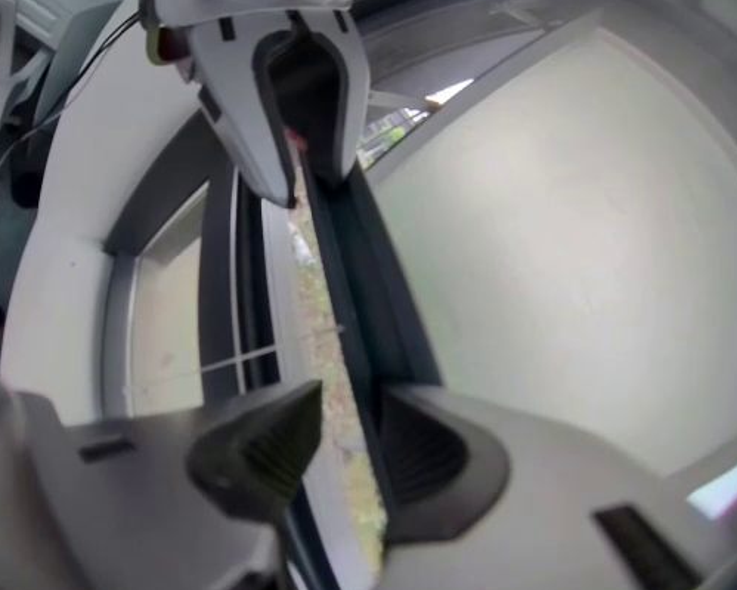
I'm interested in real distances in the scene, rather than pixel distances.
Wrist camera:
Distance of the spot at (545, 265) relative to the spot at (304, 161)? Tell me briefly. Around 14.3 in, point to point.
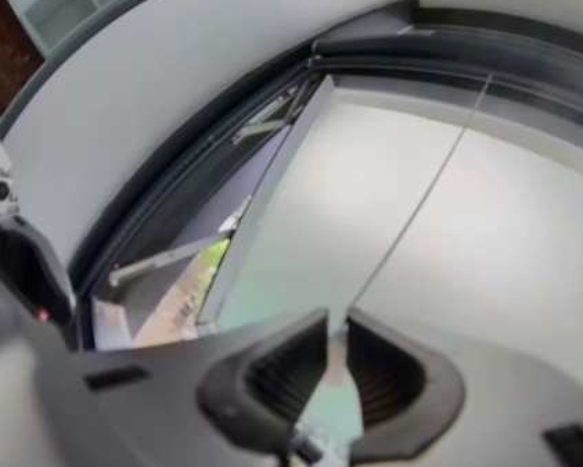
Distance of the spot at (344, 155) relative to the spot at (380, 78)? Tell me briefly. Around 7.6 in, point to point.
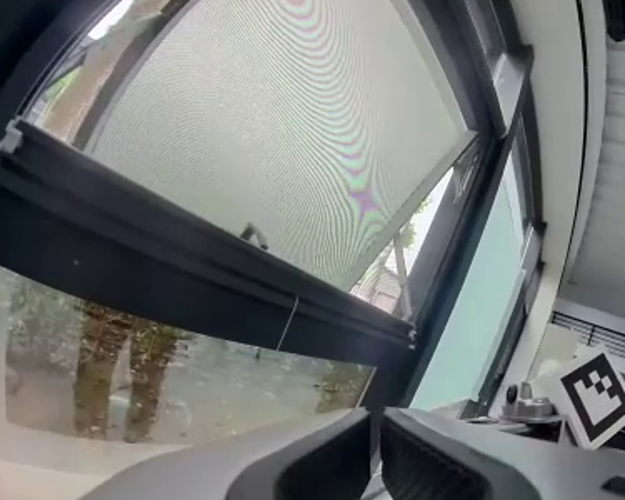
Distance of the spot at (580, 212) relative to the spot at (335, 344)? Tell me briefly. Around 100.3 in, point to point.
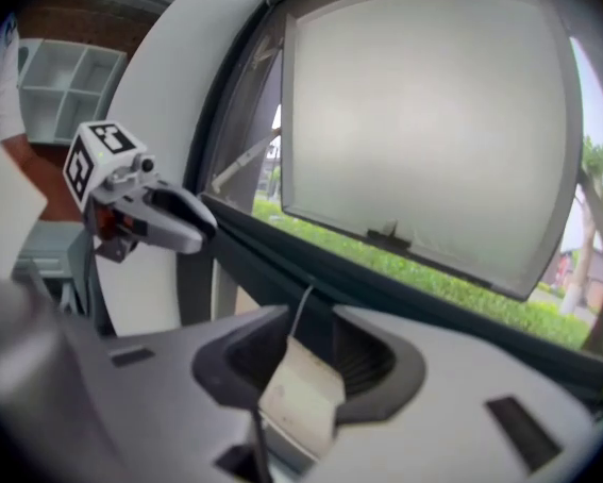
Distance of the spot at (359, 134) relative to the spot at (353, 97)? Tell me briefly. Around 4.3 in, point to point.
